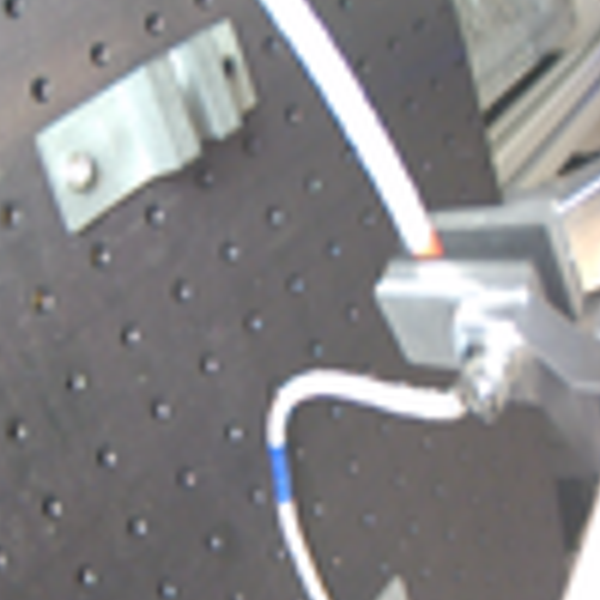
Point (75,196) is at a depth of 21.1cm.
Point (15,33) is at a depth of 19.7cm.
Point (51,409) is at a depth of 21.0cm.
Point (87,366) is at a depth of 21.8cm.
Point (384,69) is at a depth of 30.5cm.
Point (124,421) is at a depth of 22.8cm.
